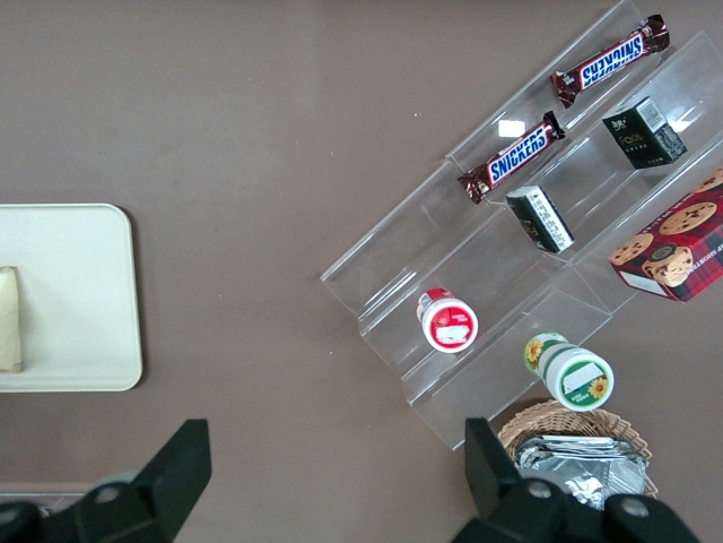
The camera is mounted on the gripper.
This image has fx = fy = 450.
Input: From where the camera stands, is point column 568, row 86 or point column 533, row 430 closer? Tell me briefly.
Output: Point column 568, row 86 is the nearer one.
Input: If you stretched a string from point column 471, row 359 straight to point column 619, row 152, how long would it be? I need it in cm. Tell me briefly.
Output: Around 32.8 centimeters, point to point.
Input: If I'm looking through this camera, how far away is point column 619, row 152? I need it in cm. Tell me briefly.
Output: That's 57.8 centimeters.
Input: Estimate the camera's range to point column 471, row 359. I need it in cm. Tell me briefly.
Output: Around 53.5 centimeters.
Input: Checking: how far is point column 244, row 84 from point column 533, row 430? I need it in cm. Tell me briefly.
Output: ~60.6 centimeters
